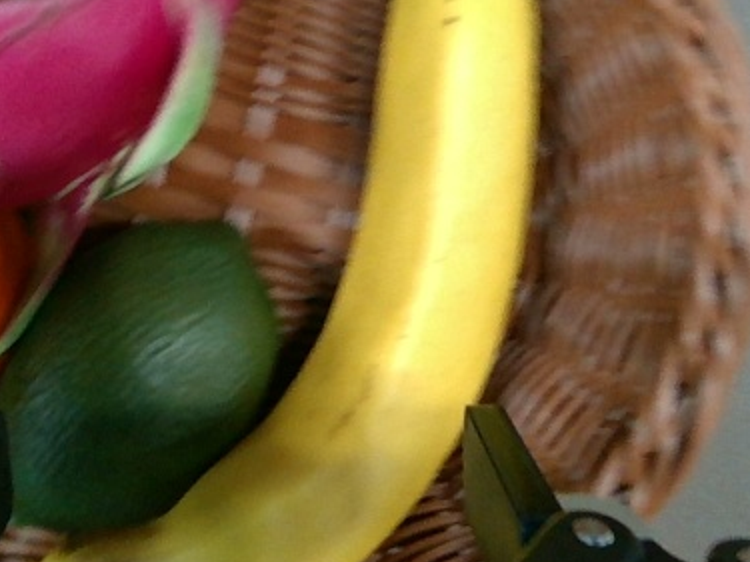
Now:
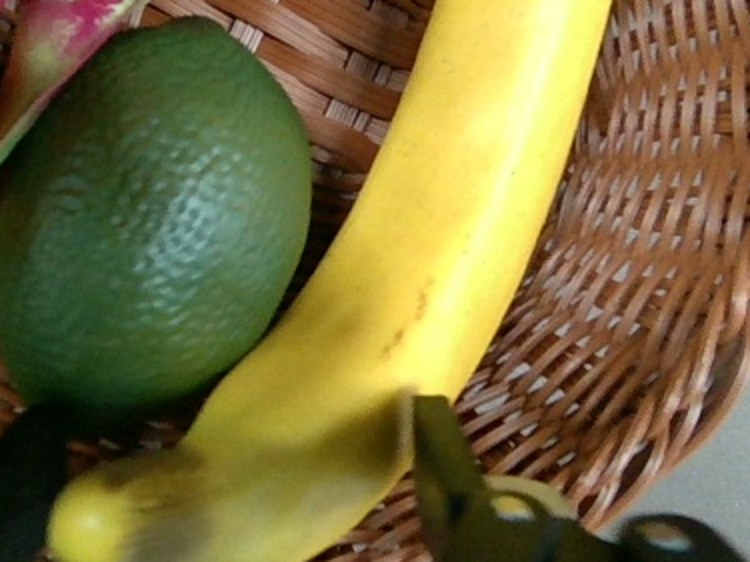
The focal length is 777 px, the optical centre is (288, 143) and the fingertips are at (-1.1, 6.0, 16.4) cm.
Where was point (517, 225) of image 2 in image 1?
[459, 301]
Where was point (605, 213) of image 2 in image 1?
[585, 259]
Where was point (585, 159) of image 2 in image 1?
[568, 211]
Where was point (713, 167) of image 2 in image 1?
[653, 209]
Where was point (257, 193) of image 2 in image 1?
[213, 341]
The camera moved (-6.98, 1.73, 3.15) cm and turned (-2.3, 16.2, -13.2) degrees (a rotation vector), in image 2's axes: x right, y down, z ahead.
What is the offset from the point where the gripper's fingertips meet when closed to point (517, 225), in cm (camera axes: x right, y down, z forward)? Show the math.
Match in image 1: (459, 301)
Lens distortion: small
Without the rotation = (459, 301) rotated by (2.3, -16.2, 13.2) degrees = (202, 276)
Disparity in x = 202 - 517 = -315 px
Pixels from centre = 202 - 288 = -86 px
Depth = (focal length * move right - pixels from centre * move ahead) / disparity = (777 * (-6.98) - (-86) * 3.15) / (-315) = (-5423.46 - (-270.9)) / (-315) = -5152.56 / (-315) = 16.4 cm
Right of the camera = (x - centre x) * depth / focal length = (517 - 288) * 16.4 / 777 = 4.8 cm
Down from the camera = (y - centre y) * depth / focal length = (225 - 143) * 16.4 / 777 = 1.7 cm
From the fingertips = (right, down, depth) - fingertips = (4.8, 1.7, 16.4) - (-1.1, 6.0, 16.4) = (5.9, -4.3, 0.0) cm
Is that point where the fingertips would close? no
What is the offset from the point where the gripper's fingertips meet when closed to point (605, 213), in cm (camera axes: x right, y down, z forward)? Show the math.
Match in image 1: (585, 259)
Lens distortion: small
Without the rotation = (585, 259) rotated by (2.3, -16.2, 13.2) degrees = (325, 258)
Disparity in x = 325 - 605 = -280 px
Pixels from centre = 325 - 288 = 37 px
Depth = (focal length * move right - pixels from centre * move ahead) / disparity = (777 * (-6.98) - 37 * 3.15) / (-280) = (-5423.46 - 116.55) / (-280) = -5540.01 / (-280) = 19.8 cm
Right of the camera = (x - centre x) * depth / focal length = (605 - 288) * 19.8 / 777 = 8.1 cm
Down from the camera = (y - centre y) * depth / focal length = (213 - 143) * 19.8 / 777 = 1.8 cm
From the fingertips = (right, down, depth) - fingertips = (8.1, 1.8, 19.8) - (-1.1, 6.0, 16.4) = (9.2, -4.2, 3.4) cm
Is that point where the fingertips would close? no
